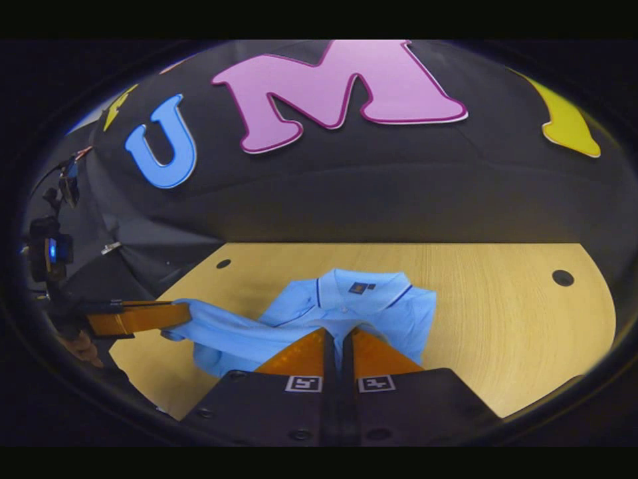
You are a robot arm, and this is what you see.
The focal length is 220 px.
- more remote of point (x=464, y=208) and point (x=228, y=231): Point (x=228, y=231)
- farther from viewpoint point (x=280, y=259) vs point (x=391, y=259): Point (x=280, y=259)
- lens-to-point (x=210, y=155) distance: 44 centimeters
